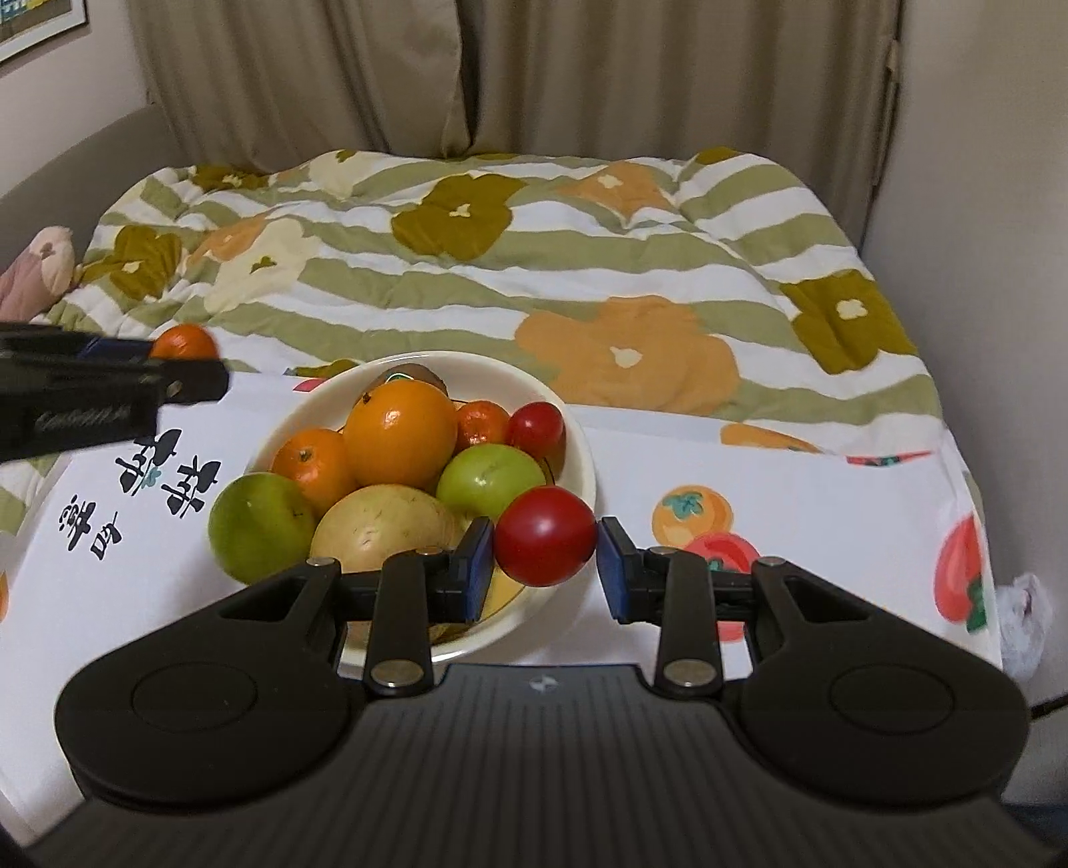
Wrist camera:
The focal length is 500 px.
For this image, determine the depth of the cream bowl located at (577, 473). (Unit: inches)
9.9

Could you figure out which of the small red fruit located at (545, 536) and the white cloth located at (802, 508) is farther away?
white cloth

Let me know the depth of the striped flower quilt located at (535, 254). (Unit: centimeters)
72.9

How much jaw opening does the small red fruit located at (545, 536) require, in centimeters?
2.9

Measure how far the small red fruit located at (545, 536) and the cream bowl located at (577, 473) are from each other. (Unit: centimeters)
12.3

